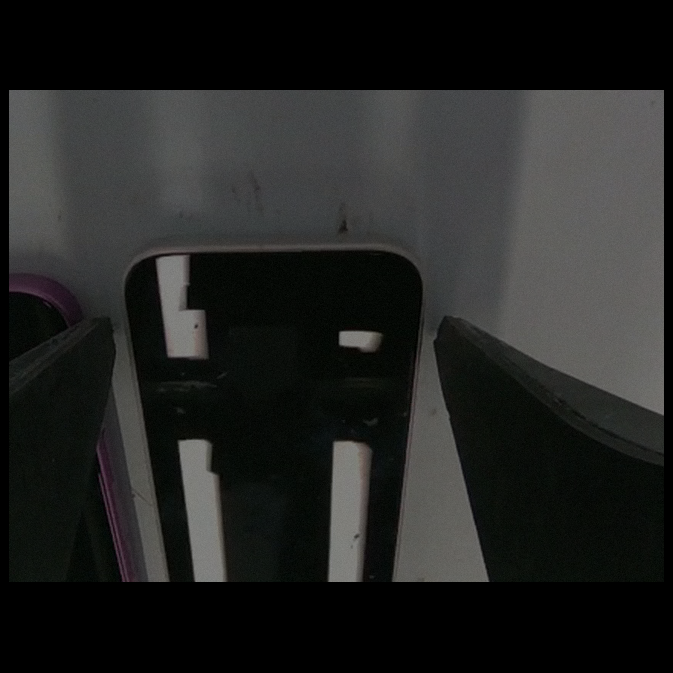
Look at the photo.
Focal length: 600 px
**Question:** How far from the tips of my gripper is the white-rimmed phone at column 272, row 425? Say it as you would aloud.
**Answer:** One inch

